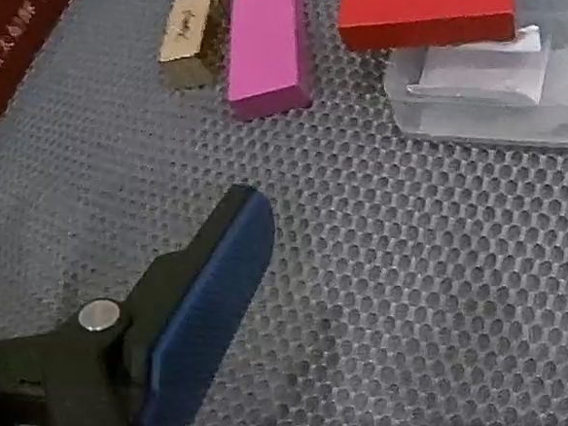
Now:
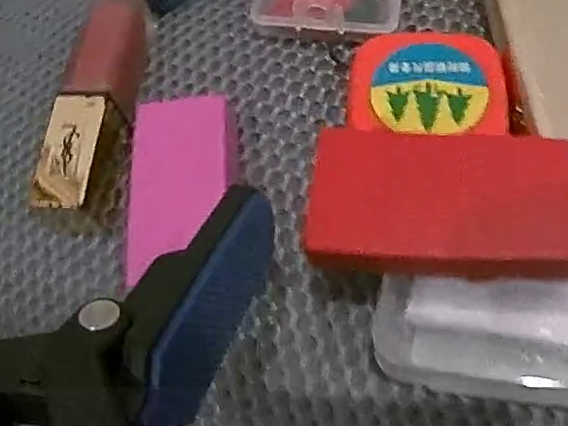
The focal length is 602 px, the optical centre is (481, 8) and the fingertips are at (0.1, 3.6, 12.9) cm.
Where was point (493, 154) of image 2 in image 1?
out of view
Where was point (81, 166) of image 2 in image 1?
[196, 35]
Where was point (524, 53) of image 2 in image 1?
out of view
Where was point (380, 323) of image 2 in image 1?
[394, 94]
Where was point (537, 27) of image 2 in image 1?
out of view
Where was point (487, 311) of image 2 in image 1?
[469, 77]
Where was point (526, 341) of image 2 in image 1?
[499, 98]
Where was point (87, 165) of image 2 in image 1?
[199, 34]
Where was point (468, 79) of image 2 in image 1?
out of view
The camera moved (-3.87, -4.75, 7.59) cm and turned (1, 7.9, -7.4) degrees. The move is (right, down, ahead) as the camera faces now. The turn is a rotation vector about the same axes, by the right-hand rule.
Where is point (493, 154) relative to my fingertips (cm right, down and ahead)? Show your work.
Same point in image 1: out of view, so can't triangulate
Depth ≈ 13.2 cm
Right of the camera = (x − centre x) × depth ÷ focal length = (493 − 481) × 13.2 ÷ 602 = 0.3 cm
Down from the camera = (y − centre y) × depth ÷ focal length = (154 − 8) × 13.2 ÷ 602 = 3.2 cm
Offset = (right, down, depth) − fingertips = (0.3, 3.2, 13.2) − (0.1, 3.6, 12.9) = (0.2, -0.4, 0.3) cm
Would closing now pinch that exact spot? yes
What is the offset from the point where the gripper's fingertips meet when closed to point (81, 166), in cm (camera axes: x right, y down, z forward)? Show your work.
Same point in image 1: (196, 35)
Lens distortion: too large to triangulate
Depth ≈ 13.9 cm
Right of the camera ≈ -11.4 cm
Down from the camera ≈ 4.5 cm
Offset = (right, down, depth) − fingertips = (-11.4, 4.5, 13.9) − (0.1, 3.6, 12.9) = (-11.5, 0.9, 1.0) cm
Would closing now pinch that exact spot? no
